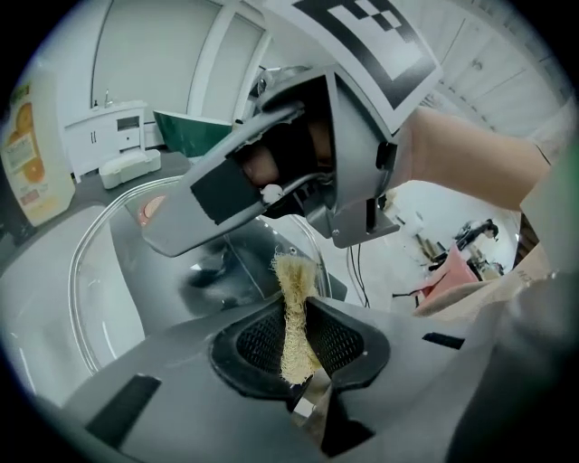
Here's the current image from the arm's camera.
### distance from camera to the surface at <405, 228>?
Around 11 feet.

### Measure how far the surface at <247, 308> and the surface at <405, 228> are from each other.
Around 15 feet.

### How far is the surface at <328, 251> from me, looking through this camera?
Around 5 feet.

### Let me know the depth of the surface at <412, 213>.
Around 11 feet.

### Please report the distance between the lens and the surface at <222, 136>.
Around 6 feet.

